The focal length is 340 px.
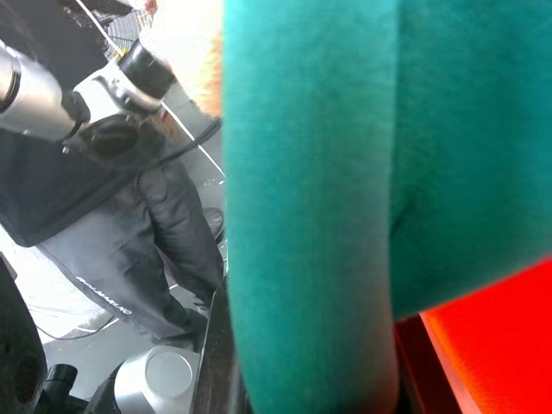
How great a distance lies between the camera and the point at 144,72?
12.92 inches

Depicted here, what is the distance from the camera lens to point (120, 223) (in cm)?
71.4

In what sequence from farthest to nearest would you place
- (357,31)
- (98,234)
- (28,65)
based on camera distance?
(98,234)
(28,65)
(357,31)

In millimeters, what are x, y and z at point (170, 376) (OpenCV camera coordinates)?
(-108, 182, 361)

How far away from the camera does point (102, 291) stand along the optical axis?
0.764 m

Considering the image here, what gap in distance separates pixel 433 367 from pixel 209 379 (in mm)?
41

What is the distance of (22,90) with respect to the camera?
11.14 inches

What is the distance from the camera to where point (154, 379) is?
1.153 ft

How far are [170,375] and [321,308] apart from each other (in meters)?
0.371

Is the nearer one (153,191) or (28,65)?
(28,65)

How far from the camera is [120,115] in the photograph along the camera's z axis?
1.102 ft

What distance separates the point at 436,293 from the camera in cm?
6.3

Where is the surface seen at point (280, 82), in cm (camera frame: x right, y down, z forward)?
(0.1, -1.7, 4.8)

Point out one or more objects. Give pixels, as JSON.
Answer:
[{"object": "orange panel", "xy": [492, 345]}]

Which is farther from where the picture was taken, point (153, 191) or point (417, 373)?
point (153, 191)

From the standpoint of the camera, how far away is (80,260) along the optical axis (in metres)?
0.717

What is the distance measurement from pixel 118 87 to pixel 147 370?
0.954 ft

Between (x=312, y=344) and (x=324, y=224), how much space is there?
1.8cm
